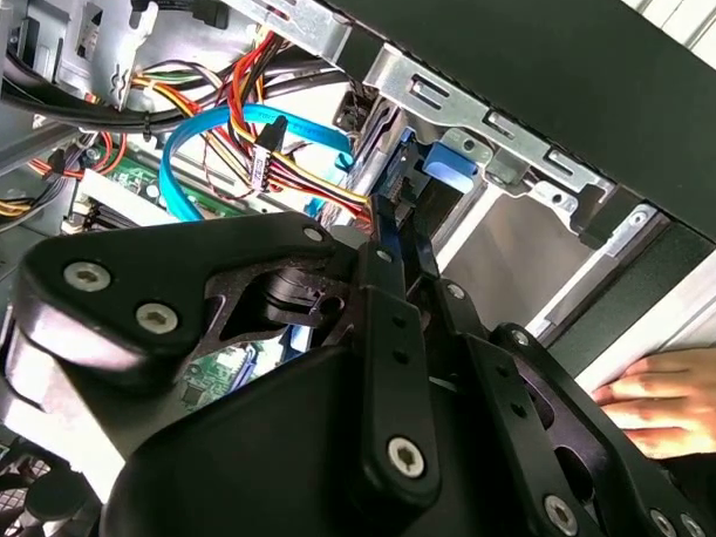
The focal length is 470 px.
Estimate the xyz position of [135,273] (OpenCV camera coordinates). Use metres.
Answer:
(-0.036, 0.001, 0.075)

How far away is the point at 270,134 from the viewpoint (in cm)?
15.0

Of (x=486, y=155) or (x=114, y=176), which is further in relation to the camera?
(x=114, y=176)

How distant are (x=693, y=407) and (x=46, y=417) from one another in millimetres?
432

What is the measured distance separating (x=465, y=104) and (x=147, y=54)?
229 mm

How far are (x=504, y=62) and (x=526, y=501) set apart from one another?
10.3 cm

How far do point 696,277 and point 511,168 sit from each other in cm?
28.9

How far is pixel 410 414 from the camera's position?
7.2 cm

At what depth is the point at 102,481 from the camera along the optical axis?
0.216 feet

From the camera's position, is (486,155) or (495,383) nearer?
(495,383)

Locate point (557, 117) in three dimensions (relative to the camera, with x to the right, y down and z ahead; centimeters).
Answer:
(5.5, -4.2, 12.6)

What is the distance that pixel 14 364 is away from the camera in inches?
2.88

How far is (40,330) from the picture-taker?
0.217 ft

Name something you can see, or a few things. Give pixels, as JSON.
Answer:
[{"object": "blue flat cable", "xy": [202, 122]}]

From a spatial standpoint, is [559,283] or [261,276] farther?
[559,283]

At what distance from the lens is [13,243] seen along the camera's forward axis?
32.2cm

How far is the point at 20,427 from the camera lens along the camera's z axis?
0.079 metres

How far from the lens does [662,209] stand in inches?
5.48
